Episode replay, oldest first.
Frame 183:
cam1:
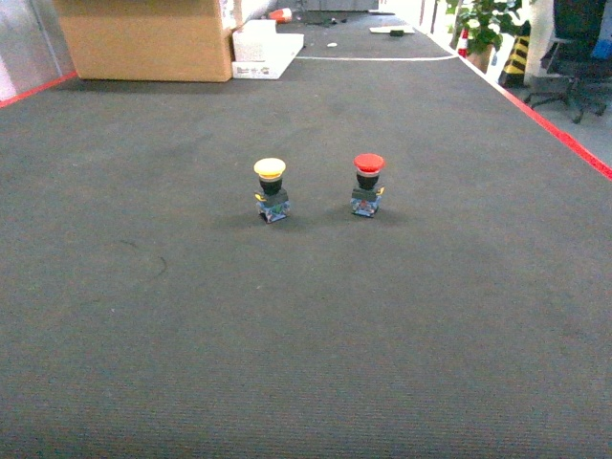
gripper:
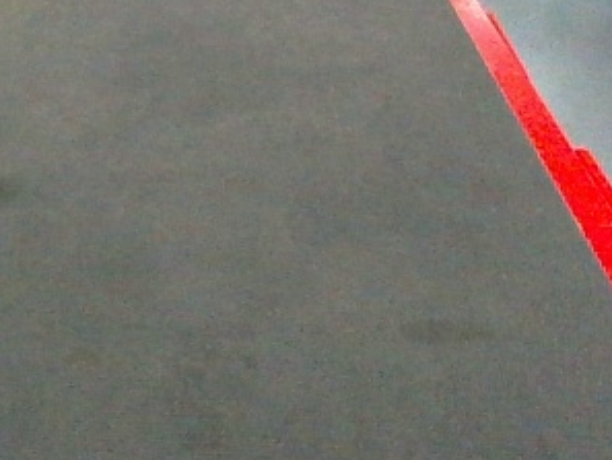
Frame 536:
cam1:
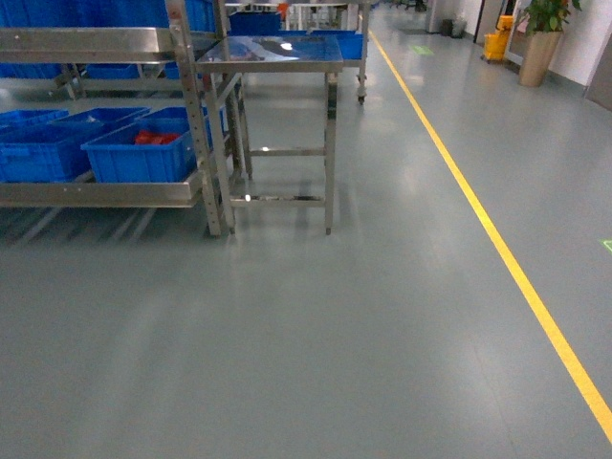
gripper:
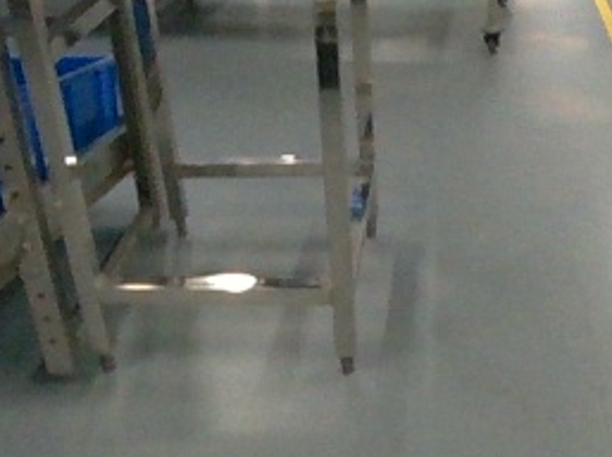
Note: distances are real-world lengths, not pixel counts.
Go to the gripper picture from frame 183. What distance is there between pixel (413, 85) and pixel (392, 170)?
~14.0 cm
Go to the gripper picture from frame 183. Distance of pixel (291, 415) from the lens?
~38.1 cm
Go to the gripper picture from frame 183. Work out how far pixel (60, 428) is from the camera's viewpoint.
~36.4 cm
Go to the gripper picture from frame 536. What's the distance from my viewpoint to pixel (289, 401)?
~177.0 cm
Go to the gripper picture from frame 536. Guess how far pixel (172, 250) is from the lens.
~234.5 cm
